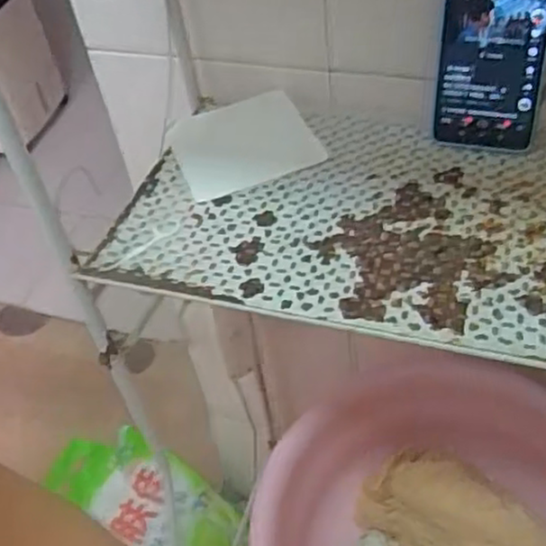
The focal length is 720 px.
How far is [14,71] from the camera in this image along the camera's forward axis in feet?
6.841

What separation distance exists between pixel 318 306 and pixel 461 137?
19.3 cm

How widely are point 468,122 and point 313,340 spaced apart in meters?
0.483

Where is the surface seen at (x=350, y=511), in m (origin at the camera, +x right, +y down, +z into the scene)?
(0.086, 0.264, 0.806)

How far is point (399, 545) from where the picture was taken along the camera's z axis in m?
0.764

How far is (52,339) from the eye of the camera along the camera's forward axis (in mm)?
1619

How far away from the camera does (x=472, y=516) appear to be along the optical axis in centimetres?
73.7

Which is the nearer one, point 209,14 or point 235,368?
point 209,14

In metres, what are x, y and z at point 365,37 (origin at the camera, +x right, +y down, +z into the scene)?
(0.077, -0.196, 0.584)

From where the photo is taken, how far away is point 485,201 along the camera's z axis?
1.703 feet

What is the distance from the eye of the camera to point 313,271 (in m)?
0.501

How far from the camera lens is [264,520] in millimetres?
732

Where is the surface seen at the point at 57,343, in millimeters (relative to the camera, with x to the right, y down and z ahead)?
(-478, 156, 1614)

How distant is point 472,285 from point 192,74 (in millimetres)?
356

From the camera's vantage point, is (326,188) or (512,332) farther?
(326,188)

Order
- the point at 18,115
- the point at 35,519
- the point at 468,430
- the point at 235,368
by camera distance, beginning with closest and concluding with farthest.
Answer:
the point at 35,519, the point at 468,430, the point at 235,368, the point at 18,115

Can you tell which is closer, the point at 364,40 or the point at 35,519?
the point at 35,519

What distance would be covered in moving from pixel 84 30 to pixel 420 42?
1.075ft

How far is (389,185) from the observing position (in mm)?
548

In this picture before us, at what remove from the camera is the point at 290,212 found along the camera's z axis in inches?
21.50

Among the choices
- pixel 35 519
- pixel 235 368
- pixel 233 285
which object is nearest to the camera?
pixel 35 519

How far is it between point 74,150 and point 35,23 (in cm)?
43.3

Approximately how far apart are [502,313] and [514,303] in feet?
0.037
